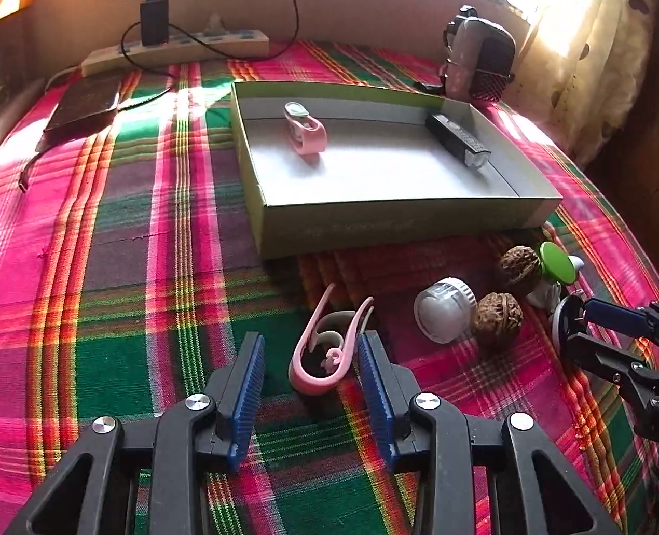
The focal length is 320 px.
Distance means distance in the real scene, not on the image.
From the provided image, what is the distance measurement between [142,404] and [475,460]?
11.9 cm

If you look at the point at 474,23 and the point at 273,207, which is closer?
the point at 273,207

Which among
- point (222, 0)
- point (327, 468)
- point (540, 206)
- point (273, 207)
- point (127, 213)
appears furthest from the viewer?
point (222, 0)

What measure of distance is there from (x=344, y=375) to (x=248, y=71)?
13.34 inches

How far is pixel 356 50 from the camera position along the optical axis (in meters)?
0.468

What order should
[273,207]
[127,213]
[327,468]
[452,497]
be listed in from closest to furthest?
[452,497]
[327,468]
[273,207]
[127,213]

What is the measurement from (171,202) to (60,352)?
10.5 cm

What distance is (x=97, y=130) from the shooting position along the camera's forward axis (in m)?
0.198

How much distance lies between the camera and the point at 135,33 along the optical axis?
298 millimetres

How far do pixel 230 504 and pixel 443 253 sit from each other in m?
0.172

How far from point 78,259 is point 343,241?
0.144m

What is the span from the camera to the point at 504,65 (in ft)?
1.092

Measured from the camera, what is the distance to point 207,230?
0.530ft

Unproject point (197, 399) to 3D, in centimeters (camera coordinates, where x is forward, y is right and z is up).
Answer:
(7.6, -3.5, -3.6)

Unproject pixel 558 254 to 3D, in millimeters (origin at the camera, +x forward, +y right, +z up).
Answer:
(169, 149, 7)

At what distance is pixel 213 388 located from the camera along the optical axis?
83 millimetres

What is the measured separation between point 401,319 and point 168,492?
0.420ft

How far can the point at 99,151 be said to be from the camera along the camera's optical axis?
185 millimetres

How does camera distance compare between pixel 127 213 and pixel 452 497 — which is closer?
pixel 452 497

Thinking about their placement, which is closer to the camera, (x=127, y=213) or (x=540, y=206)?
(x=127, y=213)

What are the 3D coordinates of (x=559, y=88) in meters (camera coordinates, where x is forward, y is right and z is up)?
(0.562, 0.598, 0.447)

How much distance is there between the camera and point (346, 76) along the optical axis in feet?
1.155

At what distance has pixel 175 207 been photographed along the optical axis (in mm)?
167
